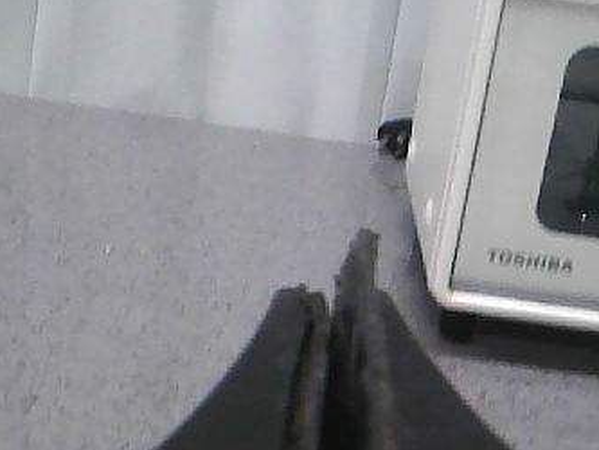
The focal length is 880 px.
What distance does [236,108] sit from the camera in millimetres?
800

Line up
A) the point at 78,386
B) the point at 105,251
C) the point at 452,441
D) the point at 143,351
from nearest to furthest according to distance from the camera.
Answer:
1. the point at 452,441
2. the point at 78,386
3. the point at 143,351
4. the point at 105,251

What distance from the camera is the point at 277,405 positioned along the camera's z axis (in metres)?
0.089

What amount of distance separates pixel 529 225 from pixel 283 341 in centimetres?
32.3

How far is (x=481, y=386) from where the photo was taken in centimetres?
41.1

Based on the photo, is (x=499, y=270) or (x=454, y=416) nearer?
(x=454, y=416)

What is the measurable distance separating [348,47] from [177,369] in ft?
1.493

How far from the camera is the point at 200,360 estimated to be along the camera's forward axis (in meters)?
0.402

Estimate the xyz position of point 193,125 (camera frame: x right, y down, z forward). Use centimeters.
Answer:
(-9.6, -9.1, 79.9)

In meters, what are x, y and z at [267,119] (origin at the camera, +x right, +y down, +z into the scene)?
(-0.030, -0.096, 0.803)

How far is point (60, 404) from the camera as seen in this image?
35.7 cm

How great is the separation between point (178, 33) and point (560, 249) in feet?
1.529

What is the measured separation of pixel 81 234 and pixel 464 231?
0.753 feet

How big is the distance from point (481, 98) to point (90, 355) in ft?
0.673

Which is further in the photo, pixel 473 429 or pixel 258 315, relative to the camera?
pixel 258 315

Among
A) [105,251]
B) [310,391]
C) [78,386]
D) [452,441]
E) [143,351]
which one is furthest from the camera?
[105,251]

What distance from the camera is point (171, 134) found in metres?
0.762

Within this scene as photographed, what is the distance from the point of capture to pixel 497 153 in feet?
1.318

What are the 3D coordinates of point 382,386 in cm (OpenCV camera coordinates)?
(0.9, 1.7, 9.3)

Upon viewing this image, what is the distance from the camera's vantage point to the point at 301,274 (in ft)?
1.664

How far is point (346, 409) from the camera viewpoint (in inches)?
4.12

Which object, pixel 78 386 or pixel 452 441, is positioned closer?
pixel 452 441

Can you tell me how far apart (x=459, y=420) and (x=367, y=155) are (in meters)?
0.693
